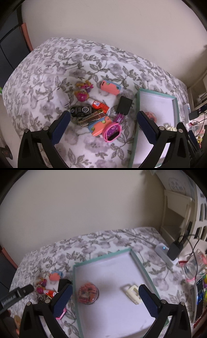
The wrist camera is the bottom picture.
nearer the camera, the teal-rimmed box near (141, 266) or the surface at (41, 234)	the teal-rimmed box near (141, 266)
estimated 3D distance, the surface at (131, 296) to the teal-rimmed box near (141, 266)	4.3 in
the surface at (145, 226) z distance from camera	17.7 in
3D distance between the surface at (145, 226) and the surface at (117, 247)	11.5 in
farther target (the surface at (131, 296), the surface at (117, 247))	the surface at (117, 247)
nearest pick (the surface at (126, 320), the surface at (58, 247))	the surface at (126, 320)
